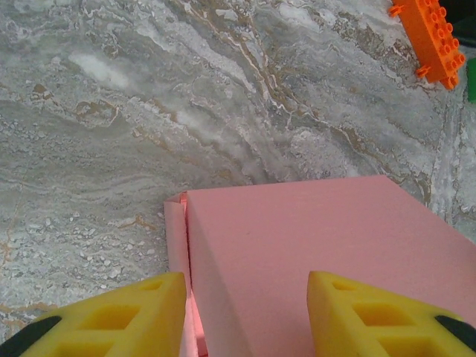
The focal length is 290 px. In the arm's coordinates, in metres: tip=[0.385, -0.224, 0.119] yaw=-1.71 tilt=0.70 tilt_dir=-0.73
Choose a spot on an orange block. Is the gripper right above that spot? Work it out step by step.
Orange block: at (427, 27)
Where the gripper would land: (222, 276)
Error right in the picture ~ 0.221 m
Error up in the picture ~ 0.196 m
Picture right, in the arm's axes = (cos(yaw), sin(yaw)) = (cos(-1.71), sin(-1.71)) = (-0.139, -0.990)
Picture up, in the arm's axes = (-sin(yaw), cos(yaw)) = (0.990, -0.139)
Move = error right * picture right + error up * picture up = 0.221 * (-0.139, -0.990) + 0.196 * (0.990, -0.139) = (0.163, -0.246) m
Goal = tip + move = (0.385, -0.224) + (0.163, -0.246) = (0.548, -0.470) m
Length of the move = sqrt(0.163**2 + (-0.246)**2) = 0.295 m
Lined up (within 0.02 m)? 0.295 >= 0.02, so no
